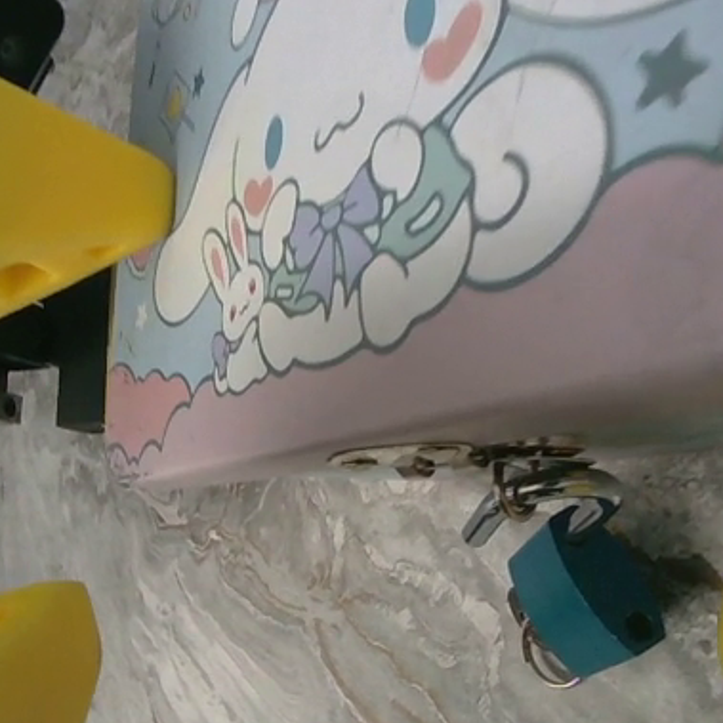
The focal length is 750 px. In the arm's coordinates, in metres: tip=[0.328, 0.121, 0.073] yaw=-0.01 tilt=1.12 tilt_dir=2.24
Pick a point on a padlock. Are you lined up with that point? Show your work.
Padlock: at (588, 592)
Where the gripper would land if lowered straight down: (619, 602)
Offset right in the picture: about -0.004 m
Offset up in the picture: about 0.002 m
Picture right, in the arm's axes = (cos(yaw), sin(yaw)) = (cos(-0.01), sin(-0.01)) = (1.000, -0.010)
Picture up, in the arm's axes = (-sin(yaw), cos(yaw)) = (0.010, 1.000)
Move = offset right * picture right + offset up * picture up = -0.004 * (1.000, -0.010) + 0.002 * (0.010, 1.000) = (-0.004, 0.002) m
Target = tip + move = (0.328, 0.121) + (-0.004, 0.002) = (0.324, 0.123) m
Distance to move = sqrt((-0.004)^2 + 0.002^2) = 0.004 m
Lined up (within 0.02 m)? 0.004 < 0.02, so yes
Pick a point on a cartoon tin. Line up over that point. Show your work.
Cartoon tin: at (645, 157)
Where the gripper would land if lowered straight down: (619, 602)
Offset right in the picture: about 0.052 m
Offset up in the picture: about 0.034 m
Picture right, in the arm's axes = (cos(yaw), sin(yaw)) = (cos(-0.01), sin(-0.01)) = (1.000, -0.010)
Picture up, in the arm's axes = (-sin(yaw), cos(yaw)) = (0.010, 1.000)
Move = offset right * picture right + offset up * picture up = 0.052 * (1.000, -0.010) + 0.034 * (0.010, 1.000) = (0.052, 0.033) m
Target = tip + move = (0.328, 0.121) + (0.052, 0.033) = (0.380, 0.154) m
Distance to move = sqrt(0.052^2 + 0.033^2) = 0.062 m
Lined up already (within 0.02 m)? 0.062 >= 0.02, so no
